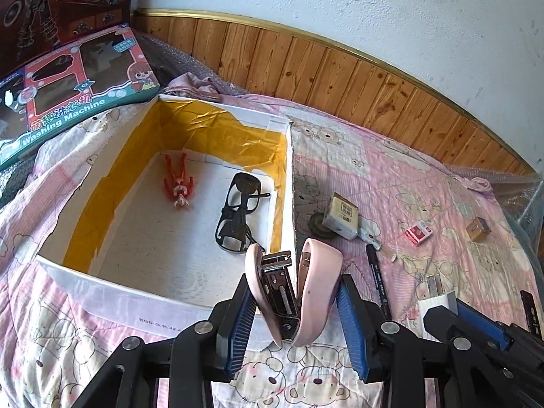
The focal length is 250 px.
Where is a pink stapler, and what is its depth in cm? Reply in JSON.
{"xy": [295, 318], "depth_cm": 10.9}
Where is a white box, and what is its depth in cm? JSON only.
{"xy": [158, 274], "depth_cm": 26.8}
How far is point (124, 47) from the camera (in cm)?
39.8
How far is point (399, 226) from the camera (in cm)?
47.5
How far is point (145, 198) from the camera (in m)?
0.33
